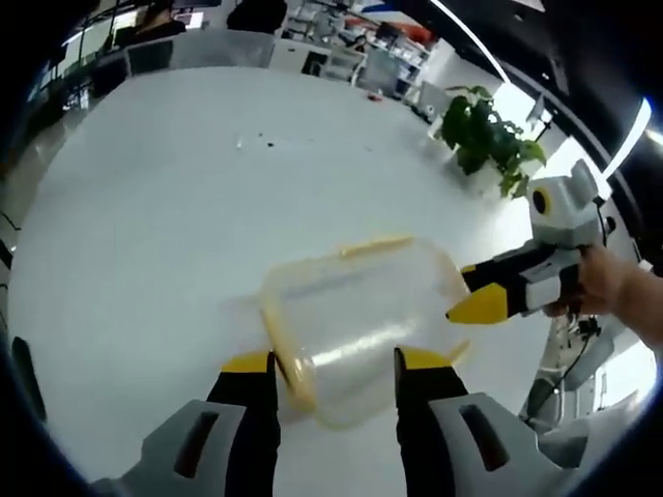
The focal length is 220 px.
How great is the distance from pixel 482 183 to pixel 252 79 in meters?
0.74

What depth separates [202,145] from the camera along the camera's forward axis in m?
0.26

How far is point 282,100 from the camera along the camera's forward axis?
1.402 feet

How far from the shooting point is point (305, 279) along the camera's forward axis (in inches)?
8.09

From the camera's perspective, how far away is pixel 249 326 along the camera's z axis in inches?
6.50

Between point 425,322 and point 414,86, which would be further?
point 414,86

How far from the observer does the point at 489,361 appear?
0.24m

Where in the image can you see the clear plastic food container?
(357,326)

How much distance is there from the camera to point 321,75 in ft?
7.00

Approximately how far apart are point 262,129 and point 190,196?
0.19 meters

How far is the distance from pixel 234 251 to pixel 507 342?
440mm

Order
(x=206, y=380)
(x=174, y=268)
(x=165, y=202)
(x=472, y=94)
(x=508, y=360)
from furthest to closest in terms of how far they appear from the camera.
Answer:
(x=472, y=94), (x=508, y=360), (x=165, y=202), (x=174, y=268), (x=206, y=380)

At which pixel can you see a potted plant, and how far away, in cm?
(484,136), 42.2 cm

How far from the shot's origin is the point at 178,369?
12.0cm

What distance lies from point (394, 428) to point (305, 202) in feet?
0.89

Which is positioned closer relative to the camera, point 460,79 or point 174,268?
point 174,268

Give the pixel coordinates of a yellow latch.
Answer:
[379, 246]

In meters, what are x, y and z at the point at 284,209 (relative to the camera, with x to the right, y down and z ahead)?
(-0.061, -0.046, 0.247)

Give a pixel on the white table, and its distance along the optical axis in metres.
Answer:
[156,238], 0.166 metres

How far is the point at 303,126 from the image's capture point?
37.9 centimetres

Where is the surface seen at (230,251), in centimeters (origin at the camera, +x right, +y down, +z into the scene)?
(-10.2, 0.2, 19.4)
